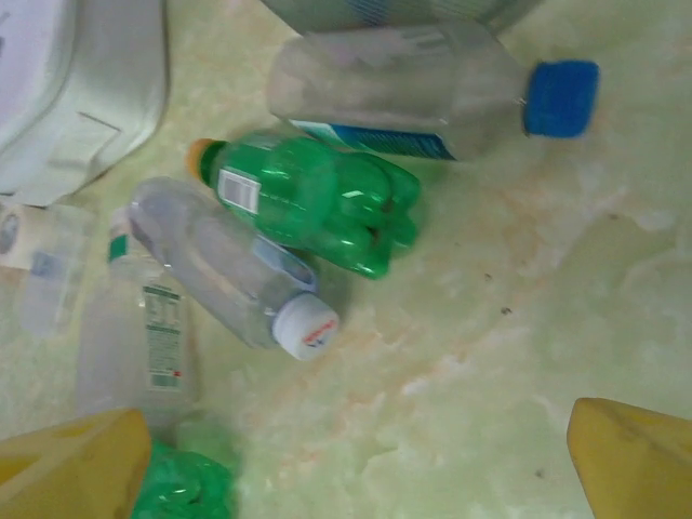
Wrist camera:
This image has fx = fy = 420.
> Point to a blue-cap bottle. Answer 'unknown' if you can't see it.
column 422, row 91
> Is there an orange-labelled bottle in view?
No.
> Can you estimate how wide the pile green bottle seen at column 315, row 199 actually is? Report lengths in cm. Leave out the unit. Answer 'unknown' if you can't see it.
5.5
